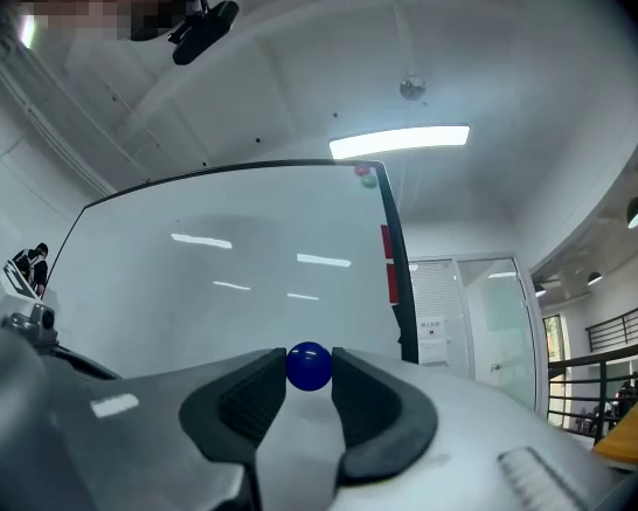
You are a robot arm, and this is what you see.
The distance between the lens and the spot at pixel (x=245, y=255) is 0.241 meters.
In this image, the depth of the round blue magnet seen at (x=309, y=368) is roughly 0.098 meters.
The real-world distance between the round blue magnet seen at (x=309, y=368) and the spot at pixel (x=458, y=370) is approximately 2.145 meters.
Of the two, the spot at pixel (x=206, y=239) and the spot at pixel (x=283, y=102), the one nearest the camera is the spot at pixel (x=206, y=239).
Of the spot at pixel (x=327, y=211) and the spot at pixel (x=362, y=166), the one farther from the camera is the spot at pixel (x=362, y=166).
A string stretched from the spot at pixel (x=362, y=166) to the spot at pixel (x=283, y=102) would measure 2.153 meters.
